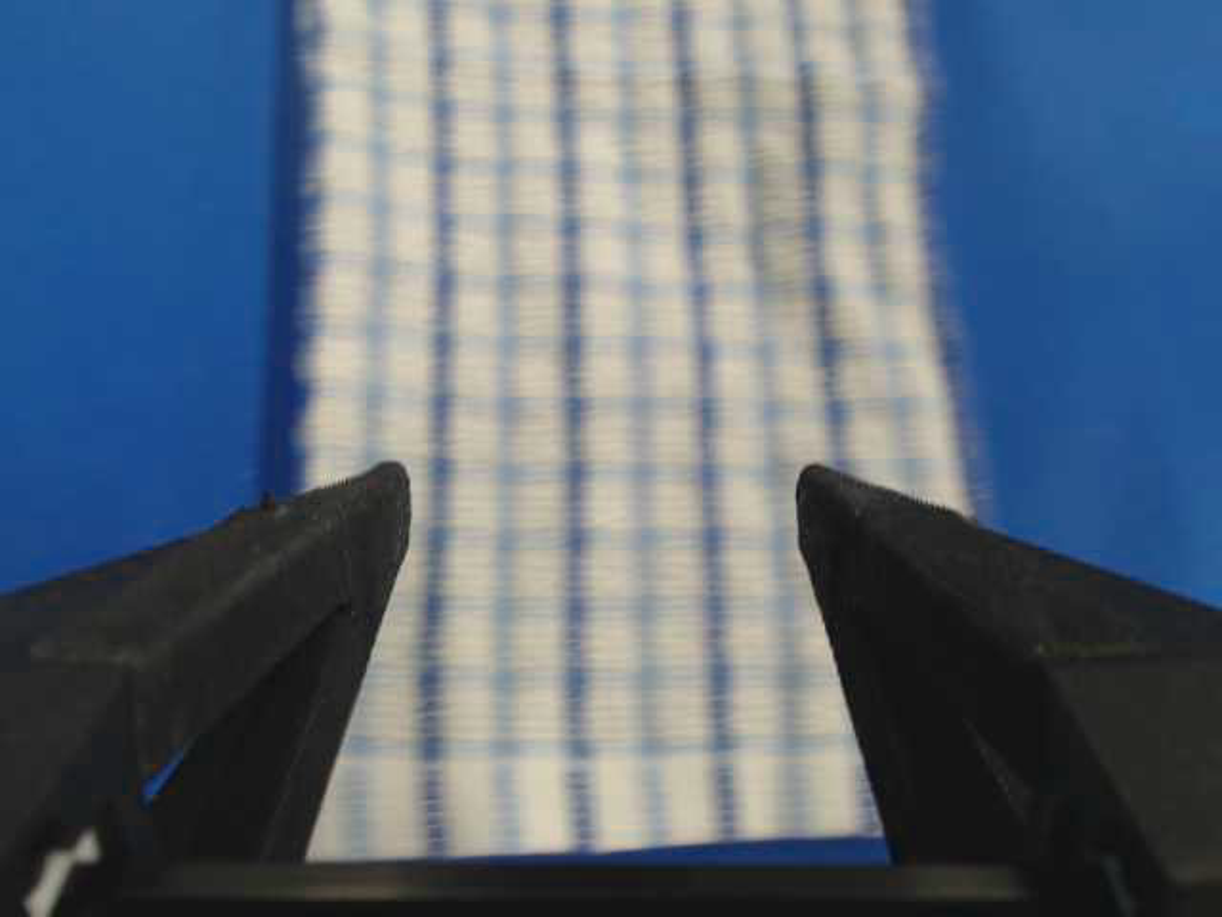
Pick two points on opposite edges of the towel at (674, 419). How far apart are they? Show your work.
True size ≈ 13.6 cm
Edge pixels: (300, 430), (956, 411)
Size in the image = sqrt((956 - 300)^2 + (430 - 411)^2) = 656 px
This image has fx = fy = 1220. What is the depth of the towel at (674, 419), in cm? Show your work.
Depth = focal length * true size / size in the image = 1220 * 13.6 / 656 = 25.3 cm
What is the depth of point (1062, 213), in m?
0.271
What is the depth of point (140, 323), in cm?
24.5
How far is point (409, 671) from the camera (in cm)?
23.2
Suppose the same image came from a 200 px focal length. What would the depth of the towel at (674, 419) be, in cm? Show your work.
Depth = focal length * true size / size in the image = 200 * 13.6 / 656 = 4.1 cm
